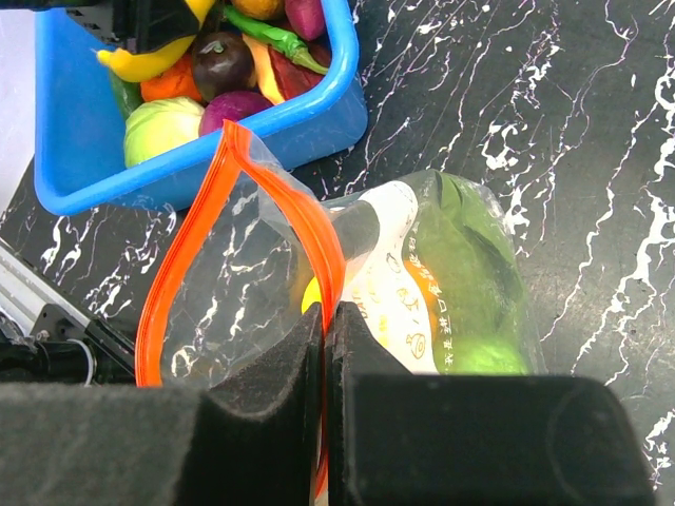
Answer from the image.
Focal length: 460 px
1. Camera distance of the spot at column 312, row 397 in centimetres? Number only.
10.7
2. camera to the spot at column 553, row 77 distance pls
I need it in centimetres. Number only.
37.0
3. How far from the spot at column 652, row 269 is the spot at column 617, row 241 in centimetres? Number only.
3.0
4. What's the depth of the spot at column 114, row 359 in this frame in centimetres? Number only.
50.0
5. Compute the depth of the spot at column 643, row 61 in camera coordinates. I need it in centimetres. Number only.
34.4
